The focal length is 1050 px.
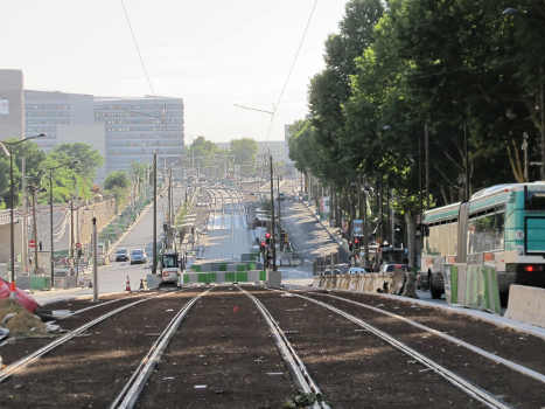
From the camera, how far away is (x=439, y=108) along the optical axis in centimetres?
5033

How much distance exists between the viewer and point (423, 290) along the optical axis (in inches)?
2135

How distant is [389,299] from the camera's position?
36.1 m

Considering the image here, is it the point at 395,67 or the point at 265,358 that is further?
the point at 395,67

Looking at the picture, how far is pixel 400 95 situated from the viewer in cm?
6408

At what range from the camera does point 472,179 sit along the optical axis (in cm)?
6374

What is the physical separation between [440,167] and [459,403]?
59431mm

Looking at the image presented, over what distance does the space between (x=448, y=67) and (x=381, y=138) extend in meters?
19.4

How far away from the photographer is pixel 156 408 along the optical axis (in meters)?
11.2

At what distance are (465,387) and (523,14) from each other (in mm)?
32048

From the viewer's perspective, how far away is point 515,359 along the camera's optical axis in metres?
15.5

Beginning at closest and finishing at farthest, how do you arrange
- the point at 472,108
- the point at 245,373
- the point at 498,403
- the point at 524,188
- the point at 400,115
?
the point at 498,403
the point at 245,373
the point at 524,188
the point at 472,108
the point at 400,115

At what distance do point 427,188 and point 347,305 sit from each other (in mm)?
35382

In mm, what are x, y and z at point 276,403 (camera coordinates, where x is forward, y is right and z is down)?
(11391, 38, 2164)

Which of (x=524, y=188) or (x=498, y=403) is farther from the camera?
(x=524, y=188)

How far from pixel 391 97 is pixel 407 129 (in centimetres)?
224

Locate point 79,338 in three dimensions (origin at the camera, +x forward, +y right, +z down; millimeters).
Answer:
(20304, -3722, 2583)

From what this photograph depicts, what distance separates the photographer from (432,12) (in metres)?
49.2

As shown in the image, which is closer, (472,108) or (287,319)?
(287,319)

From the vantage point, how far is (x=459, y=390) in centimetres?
1213

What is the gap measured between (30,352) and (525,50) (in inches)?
1272

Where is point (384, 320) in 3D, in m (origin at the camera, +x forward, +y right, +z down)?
(23.92, 2.56, 2.66)

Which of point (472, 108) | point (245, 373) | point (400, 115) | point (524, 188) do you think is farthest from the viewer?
point (400, 115)
